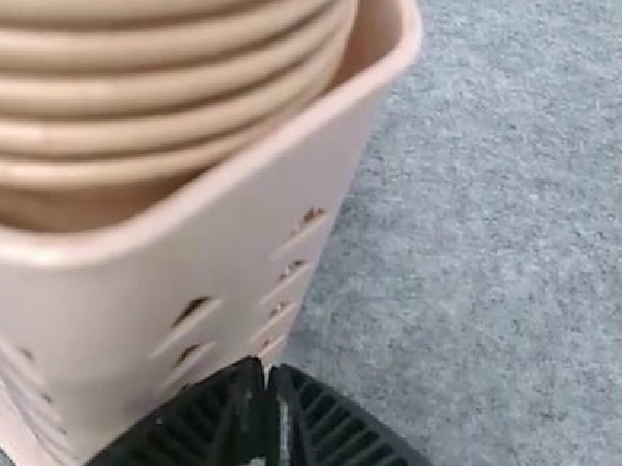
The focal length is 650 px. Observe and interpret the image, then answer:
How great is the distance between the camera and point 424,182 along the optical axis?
0.305 meters

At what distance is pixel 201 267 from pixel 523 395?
191 millimetres

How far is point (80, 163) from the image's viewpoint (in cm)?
7.1

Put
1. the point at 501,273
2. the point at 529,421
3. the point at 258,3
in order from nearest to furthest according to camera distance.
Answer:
the point at 258,3, the point at 529,421, the point at 501,273

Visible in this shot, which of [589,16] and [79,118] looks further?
[589,16]

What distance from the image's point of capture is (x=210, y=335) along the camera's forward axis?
0.119 metres

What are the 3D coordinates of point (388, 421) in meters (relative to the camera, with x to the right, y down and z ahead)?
(0.027, 0.067, 0.231)

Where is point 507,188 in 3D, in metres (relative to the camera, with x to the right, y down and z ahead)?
(0.093, -0.021, 0.312)

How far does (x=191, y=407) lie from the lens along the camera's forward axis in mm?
113

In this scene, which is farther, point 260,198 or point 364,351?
point 364,351

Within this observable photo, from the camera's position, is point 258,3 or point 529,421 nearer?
point 258,3

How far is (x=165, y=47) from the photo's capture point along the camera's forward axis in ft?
0.206

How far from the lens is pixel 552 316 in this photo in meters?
0.272

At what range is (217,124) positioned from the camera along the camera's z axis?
74 millimetres

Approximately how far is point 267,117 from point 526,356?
21.0cm

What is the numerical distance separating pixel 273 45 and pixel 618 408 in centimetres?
23.4

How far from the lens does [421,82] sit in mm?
348

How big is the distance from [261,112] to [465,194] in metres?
0.241

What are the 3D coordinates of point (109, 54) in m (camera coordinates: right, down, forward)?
(-0.018, -0.016, 0.061)

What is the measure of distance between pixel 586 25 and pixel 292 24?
39.0cm

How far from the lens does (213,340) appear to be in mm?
122

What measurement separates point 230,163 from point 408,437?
175 millimetres

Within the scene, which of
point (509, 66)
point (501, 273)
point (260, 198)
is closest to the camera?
point (260, 198)
